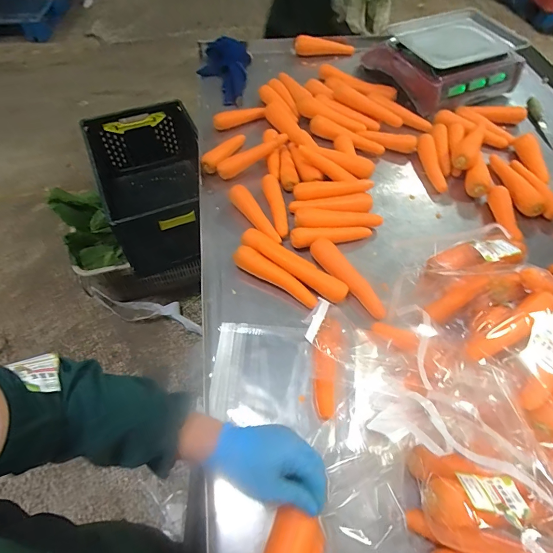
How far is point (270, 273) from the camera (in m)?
0.63
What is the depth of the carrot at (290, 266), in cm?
64.1
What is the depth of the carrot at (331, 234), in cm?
70.9
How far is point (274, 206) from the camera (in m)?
0.72
